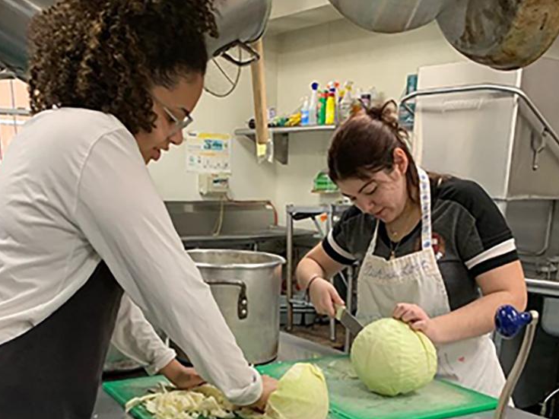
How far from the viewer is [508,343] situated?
2483 mm

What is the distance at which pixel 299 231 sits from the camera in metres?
4.11

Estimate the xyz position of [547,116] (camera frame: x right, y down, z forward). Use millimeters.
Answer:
(1229, -425, 2549)

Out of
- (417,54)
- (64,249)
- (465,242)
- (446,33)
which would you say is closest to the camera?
(64,249)

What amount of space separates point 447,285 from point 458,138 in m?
1.49

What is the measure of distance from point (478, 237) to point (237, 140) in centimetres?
346

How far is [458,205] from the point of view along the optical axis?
1.31m

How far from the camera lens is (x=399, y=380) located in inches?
42.7

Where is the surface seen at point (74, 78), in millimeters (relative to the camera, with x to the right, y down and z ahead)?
(-299, -191, 804)

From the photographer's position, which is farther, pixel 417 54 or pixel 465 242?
pixel 417 54

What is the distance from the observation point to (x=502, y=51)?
0.93m

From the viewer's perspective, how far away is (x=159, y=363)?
1.07m

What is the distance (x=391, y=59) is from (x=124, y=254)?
132 inches

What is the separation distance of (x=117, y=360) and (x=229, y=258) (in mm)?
377

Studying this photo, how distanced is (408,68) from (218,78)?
244cm

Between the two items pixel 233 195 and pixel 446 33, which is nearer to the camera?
pixel 446 33

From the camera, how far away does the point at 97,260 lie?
2.52 feet

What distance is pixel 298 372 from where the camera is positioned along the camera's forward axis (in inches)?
37.1

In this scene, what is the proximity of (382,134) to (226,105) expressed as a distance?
3322 millimetres

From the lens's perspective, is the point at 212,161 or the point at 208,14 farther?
the point at 212,161

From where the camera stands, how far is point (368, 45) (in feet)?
12.8

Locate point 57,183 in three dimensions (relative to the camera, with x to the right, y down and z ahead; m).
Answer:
(-0.29, -0.03, 0.73)

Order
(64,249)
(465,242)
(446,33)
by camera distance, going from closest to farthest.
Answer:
(64,249), (446,33), (465,242)
